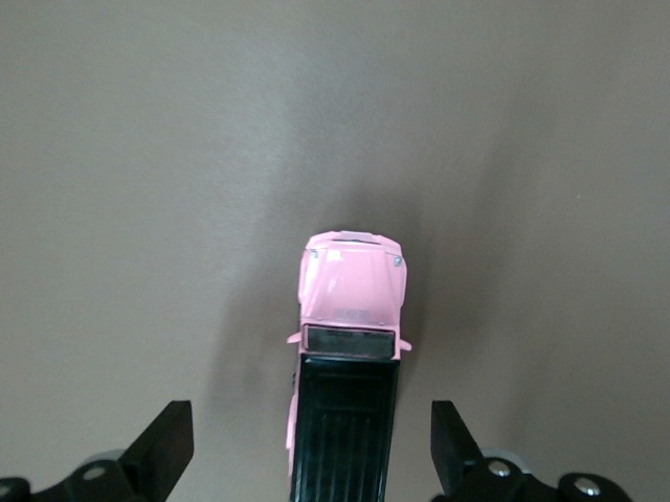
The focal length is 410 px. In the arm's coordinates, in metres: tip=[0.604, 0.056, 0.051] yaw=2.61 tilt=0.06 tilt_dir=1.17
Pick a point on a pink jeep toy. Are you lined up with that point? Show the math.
Pink jeep toy: at (352, 271)
Going straight down, the gripper lands at: (313, 405)
Offset right in the picture ≈ 0.018 m
Offset up in the picture ≈ 0.051 m
Picture right, in the arm's axes = (cos(yaw), sin(yaw)) = (cos(2.61), sin(2.61)) = (-0.862, 0.507)
Picture up, in the arm's axes = (-sin(yaw), cos(yaw)) = (-0.507, -0.862)
Move = offset right × picture right + offset up × picture up = 0.018 × (-0.862, 0.507) + 0.051 × (-0.507, -0.862) = (-0.041, -0.035) m
Goal = tip + move = (0.604, 0.056) + (-0.041, -0.035) = (0.563, 0.021) m
Distance to move = √((-0.041)² + (-0.035)²) = 0.054 m
Lined up (within 0.02 m)? 0.054 ≥ 0.02, so no
